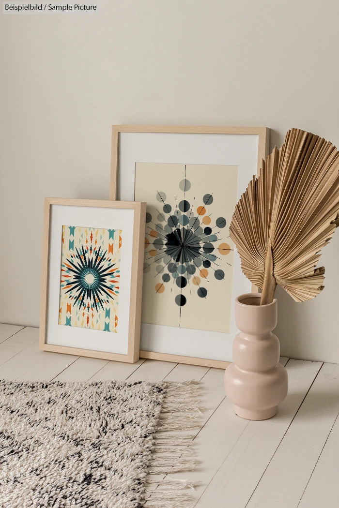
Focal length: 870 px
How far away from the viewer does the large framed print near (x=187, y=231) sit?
2.55 meters
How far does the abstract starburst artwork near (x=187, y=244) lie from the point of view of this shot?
2.55 meters
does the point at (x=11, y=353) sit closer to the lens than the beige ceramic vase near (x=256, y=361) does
nope
